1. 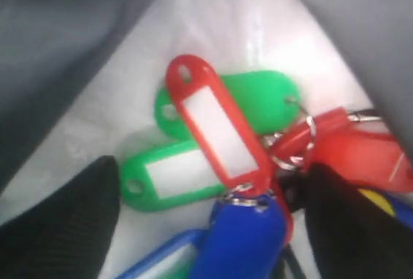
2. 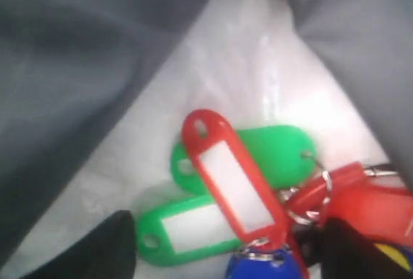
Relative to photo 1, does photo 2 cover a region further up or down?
up
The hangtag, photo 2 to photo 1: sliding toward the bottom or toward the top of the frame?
toward the top
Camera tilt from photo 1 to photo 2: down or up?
up
